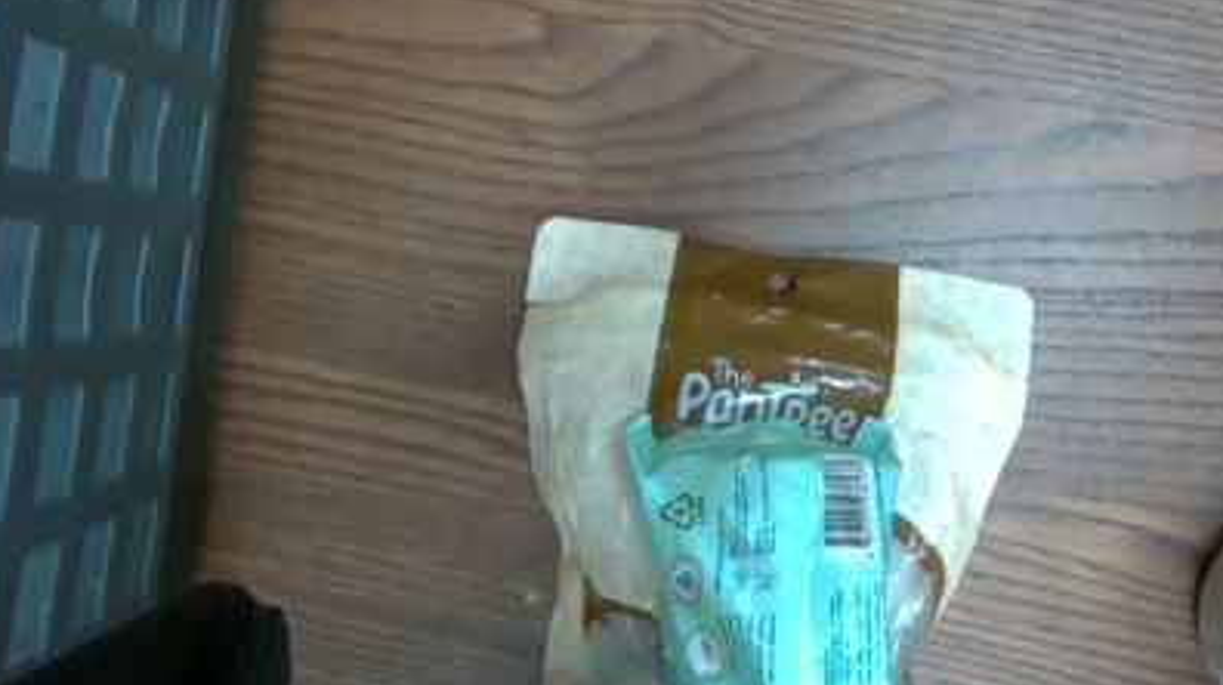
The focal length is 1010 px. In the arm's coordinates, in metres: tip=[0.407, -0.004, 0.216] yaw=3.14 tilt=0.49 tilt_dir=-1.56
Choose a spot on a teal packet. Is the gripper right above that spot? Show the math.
Teal packet: pixel (767, 501)
Going straight down, the gripper lands at: (753, 436)
Offset right in the image ≈ 0.004 m
Offset up in the image ≈ -0.016 m
Image right, in the arm's axes = (cos(yaw), sin(yaw)) = (cos(3.14), sin(3.14)) = (-1.000, 0.002)
Image up, in the arm's axes = (-sin(yaw), cos(yaw)) = (-0.002, -1.000)
Move = offset right * image right + offset up * image up = 0.004 * (-1.000, 0.002) + (-0.016) * (-0.002, -1.000) = (-0.004, 0.016) m
New position = tip + move = (0.407, -0.004) + (-0.004, 0.016) = (0.403, 0.012) m
Distance to move = sqrt((-0.004)^2 + 0.016^2) = 0.016 m
Lined up (within 0.02 m)? 0.016 < 0.02, so yes
